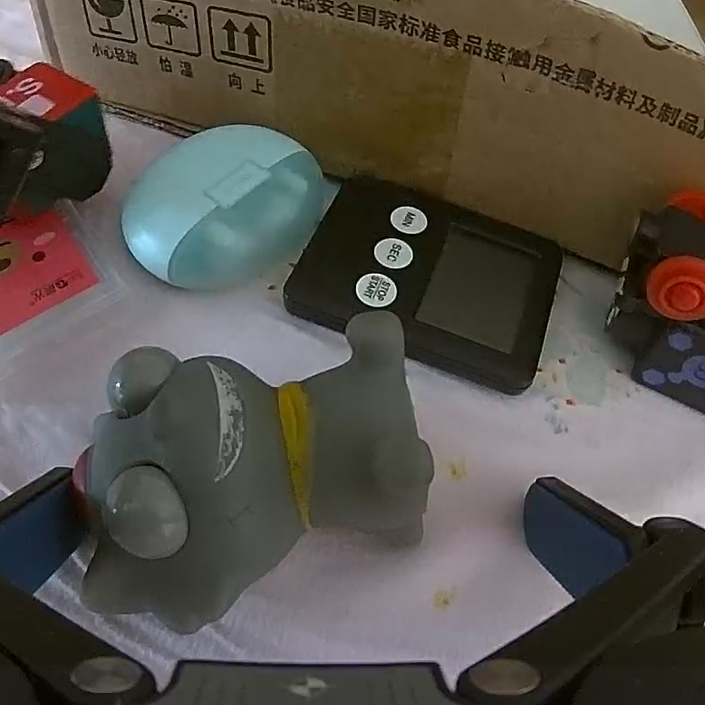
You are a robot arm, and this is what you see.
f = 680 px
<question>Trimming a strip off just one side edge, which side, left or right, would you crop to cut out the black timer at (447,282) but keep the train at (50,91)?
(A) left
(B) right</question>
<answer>B</answer>
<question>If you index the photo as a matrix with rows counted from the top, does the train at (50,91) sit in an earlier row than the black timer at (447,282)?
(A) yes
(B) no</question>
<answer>A</answer>
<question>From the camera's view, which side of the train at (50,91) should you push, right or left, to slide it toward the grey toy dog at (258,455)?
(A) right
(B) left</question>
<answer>B</answer>
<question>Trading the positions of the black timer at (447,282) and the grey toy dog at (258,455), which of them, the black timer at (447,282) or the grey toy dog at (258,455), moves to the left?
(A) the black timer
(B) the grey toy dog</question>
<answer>A</answer>
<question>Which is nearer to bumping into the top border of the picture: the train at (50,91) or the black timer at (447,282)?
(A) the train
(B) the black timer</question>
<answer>A</answer>
